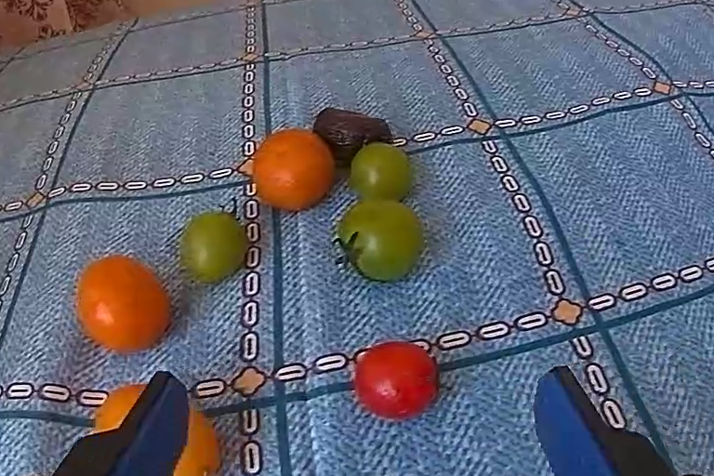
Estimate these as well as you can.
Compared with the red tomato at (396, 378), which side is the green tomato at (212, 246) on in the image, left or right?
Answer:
left
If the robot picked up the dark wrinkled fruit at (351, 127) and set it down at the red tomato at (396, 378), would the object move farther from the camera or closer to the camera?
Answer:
closer
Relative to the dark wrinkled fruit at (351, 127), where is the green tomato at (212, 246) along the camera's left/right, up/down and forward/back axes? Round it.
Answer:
left: 6 cm, then down: 6 cm, then back: 4 cm
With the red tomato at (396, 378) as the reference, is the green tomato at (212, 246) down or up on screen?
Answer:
up
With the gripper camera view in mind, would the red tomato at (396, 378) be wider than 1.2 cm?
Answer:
yes
